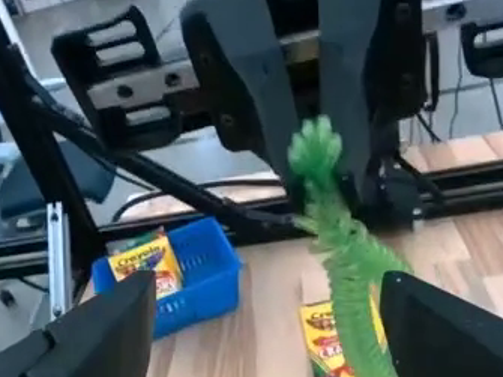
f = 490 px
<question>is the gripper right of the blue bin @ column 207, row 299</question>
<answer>Yes.</answer>
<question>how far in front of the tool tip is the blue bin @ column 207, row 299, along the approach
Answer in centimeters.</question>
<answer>34.5</answer>
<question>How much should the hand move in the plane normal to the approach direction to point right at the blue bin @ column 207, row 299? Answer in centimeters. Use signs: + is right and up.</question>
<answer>(-2.7, -21.2)</answer>
